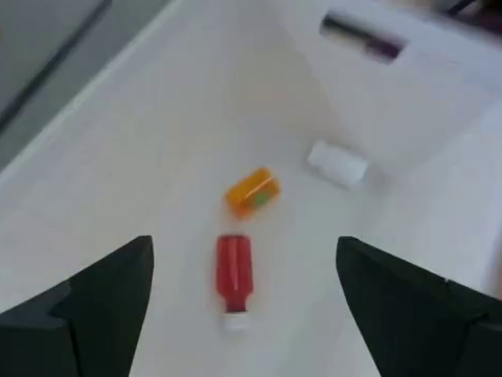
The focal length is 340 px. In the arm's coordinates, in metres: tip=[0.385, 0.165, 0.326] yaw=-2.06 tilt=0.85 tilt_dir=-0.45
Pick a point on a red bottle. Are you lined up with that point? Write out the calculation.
Red bottle: pixel (232, 273)
Spot straight below the gripper: (237, 341)
Error right in the image ≈ -0.004 m
Error up in the image ≈ 0.071 m
Image right, in the arm's axes = (cos(yaw), sin(yaw)) = (cos(-2.06), sin(-2.06)) = (-0.470, -0.883)
Image up, in the arm's axes = (-sin(yaw), cos(yaw)) = (0.883, -0.470)
Move = error right × image right + error up × image up = -0.004 × (-0.470, -0.883) + 0.071 × (0.883, -0.470) = (0.065, -0.030) m
New position = tip + move = (0.385, 0.165) + (0.065, -0.030) = (0.450, 0.135) m
Length of the move = √(0.065² + (-0.030)²) = 0.072 m
Lined up (within 0.02 m)? 0.072 ≥ 0.02, so no
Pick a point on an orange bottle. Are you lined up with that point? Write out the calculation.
Orange bottle: pixel (251, 191)
Spot straight below the gripper: (237, 341)
Error right in the image ≈ 0.023 m
Error up in the image ≈ 0.173 m
Image right, in the arm's axes = (cos(yaw), sin(yaw)) = (cos(-2.06), sin(-2.06)) = (-0.470, -0.883)
Image up, in the arm's axes = (-sin(yaw), cos(yaw)) = (0.883, -0.470)
Move = error right × image right + error up × image up = 0.023 × (-0.470, -0.883) + 0.173 × (0.883, -0.470) = (0.142, -0.102) m
New position = tip + move = (0.385, 0.165) + (0.142, -0.102) = (0.527, 0.063) m
Length of the move = √(0.142² + (-0.102)²) = 0.175 m
Lined up (within 0.02 m)? 0.175 ≥ 0.02, so no
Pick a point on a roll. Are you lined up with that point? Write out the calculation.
Roll: pixel (337, 164)
Spot straight below the gripper: (237, 341)
Error right in the image ≈ 0.144 m
Error up in the image ≈ 0.219 m
Image right, in the arm's axes = (cos(yaw), sin(yaw)) = (cos(-2.06), sin(-2.06)) = (-0.470, -0.883)
Image up, in the arm's axes = (-sin(yaw), cos(yaw)) = (0.883, -0.470)
Move = error right × image right + error up × image up = 0.144 × (-0.470, -0.883) + 0.219 × (0.883, -0.470) = (0.126, -0.230) m
New position = tip + move = (0.385, 0.165) + (0.126, -0.230) = (0.511, -0.065) m
Length of the move = √(0.126² + (-0.230)²) = 0.262 m
Lined up (within 0.02 m)? 0.262 ≥ 0.02, so no
